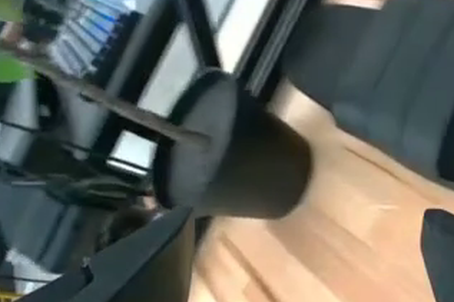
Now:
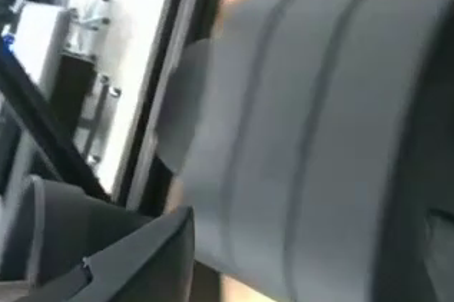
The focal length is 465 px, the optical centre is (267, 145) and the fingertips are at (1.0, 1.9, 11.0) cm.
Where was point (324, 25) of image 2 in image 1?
[443, 19]
